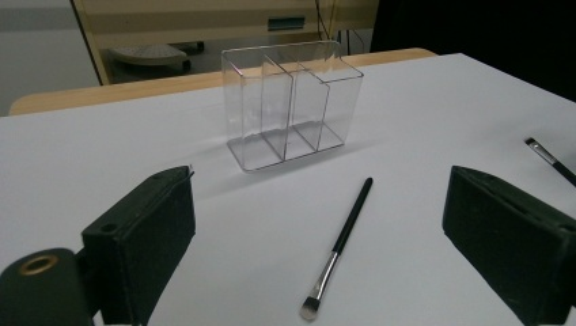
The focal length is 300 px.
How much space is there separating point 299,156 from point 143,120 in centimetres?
19.2

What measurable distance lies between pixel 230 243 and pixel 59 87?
54.08 inches

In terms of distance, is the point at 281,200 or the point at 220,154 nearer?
the point at 281,200

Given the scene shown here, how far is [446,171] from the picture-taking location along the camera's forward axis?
1.064 ft

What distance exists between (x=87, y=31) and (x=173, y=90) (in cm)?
102.5

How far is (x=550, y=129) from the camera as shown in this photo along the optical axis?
1.367ft

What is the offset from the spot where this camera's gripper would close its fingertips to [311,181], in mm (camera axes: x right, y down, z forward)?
(13, 11, 180)

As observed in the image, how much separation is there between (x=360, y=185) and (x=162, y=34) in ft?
4.347

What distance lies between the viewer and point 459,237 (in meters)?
0.086

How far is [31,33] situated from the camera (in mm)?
1059

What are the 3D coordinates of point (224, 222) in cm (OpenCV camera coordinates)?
(-5.3, 4.9, 24.6)

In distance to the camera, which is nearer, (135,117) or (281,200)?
(281,200)

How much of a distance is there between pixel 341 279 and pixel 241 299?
0.074 meters

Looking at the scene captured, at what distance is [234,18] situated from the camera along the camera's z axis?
1.397 m

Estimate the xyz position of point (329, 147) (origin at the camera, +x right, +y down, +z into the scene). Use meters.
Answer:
(0.046, -0.018, 0.333)

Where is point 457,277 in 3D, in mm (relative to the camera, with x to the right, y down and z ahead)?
(129, 88, 224)

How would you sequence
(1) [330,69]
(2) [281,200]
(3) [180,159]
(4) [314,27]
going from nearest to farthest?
1. (2) [281,200]
2. (3) [180,159]
3. (1) [330,69]
4. (4) [314,27]

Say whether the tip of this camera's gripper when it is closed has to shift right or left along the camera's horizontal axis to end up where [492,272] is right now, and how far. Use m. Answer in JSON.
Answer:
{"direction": "right", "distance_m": 0.042}

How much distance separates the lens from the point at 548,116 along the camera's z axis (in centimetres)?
44.8

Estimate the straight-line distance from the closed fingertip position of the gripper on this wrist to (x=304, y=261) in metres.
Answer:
0.130

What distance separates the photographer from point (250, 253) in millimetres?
226

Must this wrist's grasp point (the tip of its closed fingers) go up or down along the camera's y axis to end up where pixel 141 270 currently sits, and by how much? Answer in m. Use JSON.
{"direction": "down", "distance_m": 0.017}

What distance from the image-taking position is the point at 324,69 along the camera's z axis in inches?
12.70

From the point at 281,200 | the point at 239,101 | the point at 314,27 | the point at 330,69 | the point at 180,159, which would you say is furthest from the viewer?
the point at 314,27

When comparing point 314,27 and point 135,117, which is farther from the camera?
point 314,27

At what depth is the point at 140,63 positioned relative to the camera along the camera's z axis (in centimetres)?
168.8

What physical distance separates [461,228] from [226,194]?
0.702 feet
